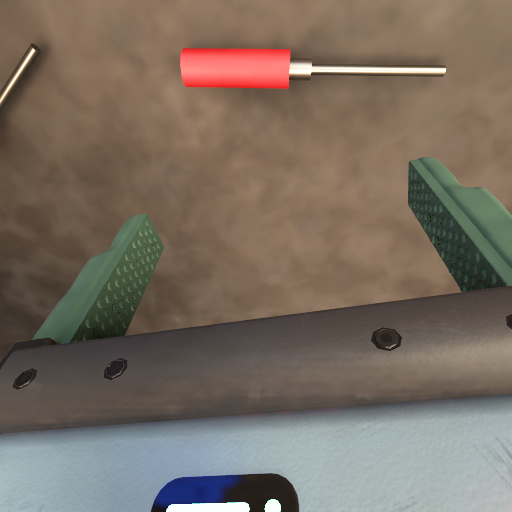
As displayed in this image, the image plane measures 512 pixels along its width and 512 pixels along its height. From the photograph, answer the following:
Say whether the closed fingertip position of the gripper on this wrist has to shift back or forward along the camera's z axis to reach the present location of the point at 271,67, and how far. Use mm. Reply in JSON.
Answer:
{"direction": "forward", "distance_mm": 115}

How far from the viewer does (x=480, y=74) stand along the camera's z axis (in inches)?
11.07

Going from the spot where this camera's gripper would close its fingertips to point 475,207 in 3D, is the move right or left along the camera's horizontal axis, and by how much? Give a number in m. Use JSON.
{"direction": "right", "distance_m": 0.056}

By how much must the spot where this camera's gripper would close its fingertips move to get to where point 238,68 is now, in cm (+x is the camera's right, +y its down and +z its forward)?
(-2.1, -12.4, 11.7)

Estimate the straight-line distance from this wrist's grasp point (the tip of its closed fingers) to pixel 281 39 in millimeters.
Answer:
199

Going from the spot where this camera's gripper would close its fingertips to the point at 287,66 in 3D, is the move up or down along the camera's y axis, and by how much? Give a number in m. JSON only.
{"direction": "up", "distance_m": 0.124}

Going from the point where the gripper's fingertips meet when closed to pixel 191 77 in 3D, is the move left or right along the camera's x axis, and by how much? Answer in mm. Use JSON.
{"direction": "left", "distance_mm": 59}

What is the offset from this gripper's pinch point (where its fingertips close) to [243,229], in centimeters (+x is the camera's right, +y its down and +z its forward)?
(-2.2, -0.9, 24.0)

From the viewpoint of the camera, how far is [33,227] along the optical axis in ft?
1.355

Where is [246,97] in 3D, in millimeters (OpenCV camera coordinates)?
(-8, -140, 306)

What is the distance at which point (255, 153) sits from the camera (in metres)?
0.336

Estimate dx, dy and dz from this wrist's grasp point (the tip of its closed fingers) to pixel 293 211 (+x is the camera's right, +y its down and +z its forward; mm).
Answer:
(32, -27, 221)

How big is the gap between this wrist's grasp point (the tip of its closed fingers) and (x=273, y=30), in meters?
0.200

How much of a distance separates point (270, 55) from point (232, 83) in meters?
0.036

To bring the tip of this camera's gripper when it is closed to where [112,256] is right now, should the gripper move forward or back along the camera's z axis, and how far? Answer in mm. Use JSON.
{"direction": "back", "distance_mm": 21}

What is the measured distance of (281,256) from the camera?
16.13 inches

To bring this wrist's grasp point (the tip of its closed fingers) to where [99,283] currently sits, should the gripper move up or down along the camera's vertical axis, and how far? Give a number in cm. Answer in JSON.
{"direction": "down", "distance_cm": 3.0}

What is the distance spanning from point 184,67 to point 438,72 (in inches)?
7.76

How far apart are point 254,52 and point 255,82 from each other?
0.068 feet

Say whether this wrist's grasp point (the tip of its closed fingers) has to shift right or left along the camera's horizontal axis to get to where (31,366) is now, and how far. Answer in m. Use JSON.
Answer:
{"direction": "left", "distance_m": 0.055}
